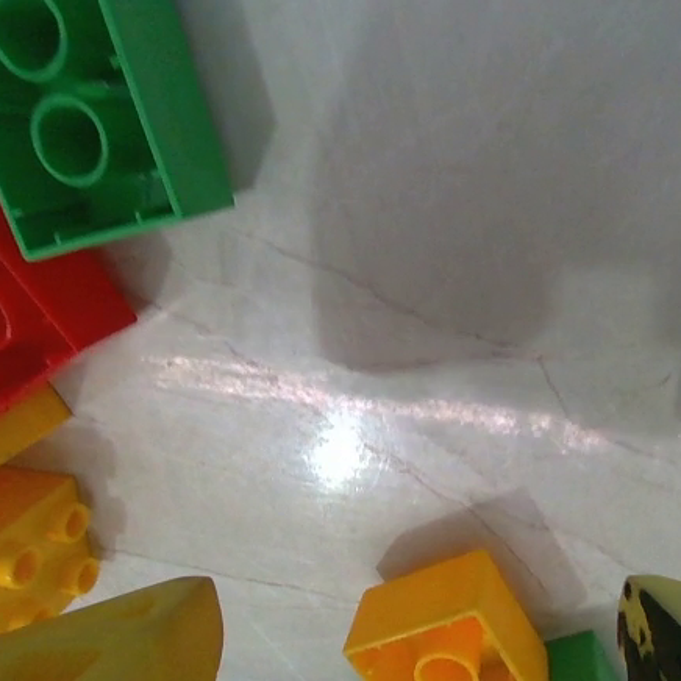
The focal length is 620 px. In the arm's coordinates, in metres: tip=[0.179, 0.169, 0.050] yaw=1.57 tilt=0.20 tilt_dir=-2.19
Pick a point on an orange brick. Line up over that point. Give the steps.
Orange brick: at (447, 656)
Spot straight below the gripper: (448, 476)
Offset right in the image ≈ 0.002 m
Offset up in the image ≈ -0.031 m
Image right, in the arm's axes = (cos(yaw), sin(yaw)) = (cos(1.57), sin(1.57)) = (0.001, 1.000)
Image up, in the arm's axes = (-sin(yaw), cos(yaw)) = (-1.000, 0.001)
Move = offset right × image right + offset up × image up = 0.002 × (0.001, 1.000) + (-0.031) × (-1.000, 0.001) = (0.031, 0.002) m
Goal = tip + move = (0.179, 0.169) + (0.031, 0.002) = (0.210, 0.171) m
Length of the move = √(0.031² + 0.002²) = 0.031 m
Already lined up (within 0.02 m)? 0.031 ≥ 0.02, so no
